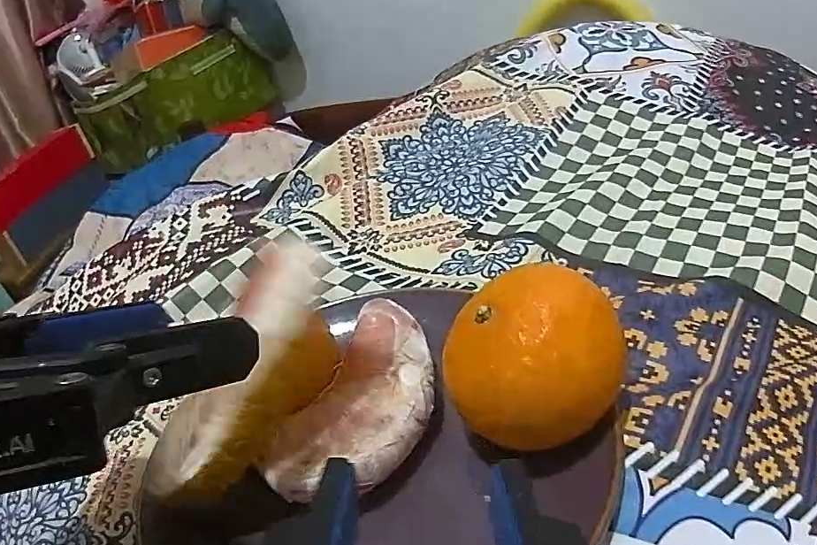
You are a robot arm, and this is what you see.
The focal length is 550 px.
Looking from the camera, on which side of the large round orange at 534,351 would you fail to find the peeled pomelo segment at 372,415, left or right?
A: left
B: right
B
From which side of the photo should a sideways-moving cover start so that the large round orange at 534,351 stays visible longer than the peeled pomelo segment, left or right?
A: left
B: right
A
